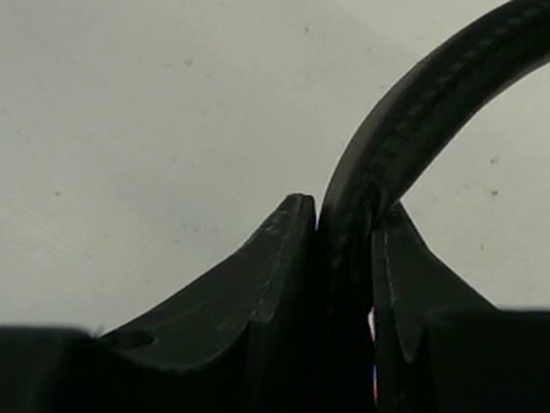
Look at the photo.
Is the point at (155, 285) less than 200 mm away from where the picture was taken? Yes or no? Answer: No
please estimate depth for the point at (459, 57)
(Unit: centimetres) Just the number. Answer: 12.8
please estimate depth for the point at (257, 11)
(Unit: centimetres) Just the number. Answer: 54.1
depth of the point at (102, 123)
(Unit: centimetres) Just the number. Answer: 50.1
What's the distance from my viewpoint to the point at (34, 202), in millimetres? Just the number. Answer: 482
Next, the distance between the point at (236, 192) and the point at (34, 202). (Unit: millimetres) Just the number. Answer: 134
